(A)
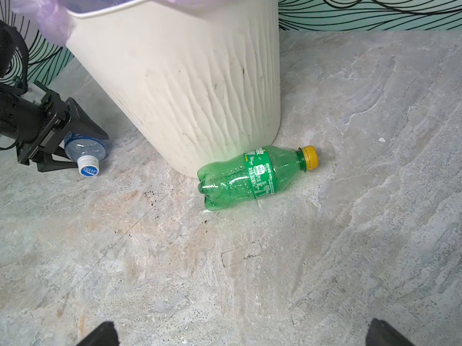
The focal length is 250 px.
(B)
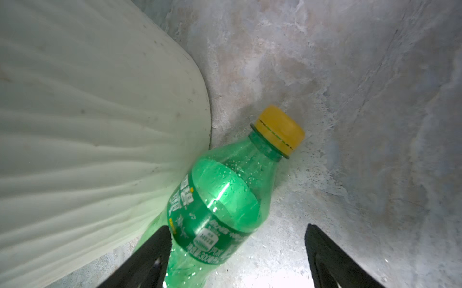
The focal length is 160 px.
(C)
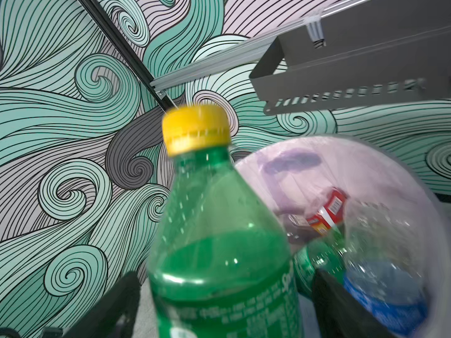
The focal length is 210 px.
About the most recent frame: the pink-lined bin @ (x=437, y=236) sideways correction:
16.0 cm right
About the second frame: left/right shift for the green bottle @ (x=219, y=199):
0.9 cm left
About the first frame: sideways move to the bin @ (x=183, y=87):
5.3 cm left
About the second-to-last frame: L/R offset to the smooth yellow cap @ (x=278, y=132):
2.6 cm right
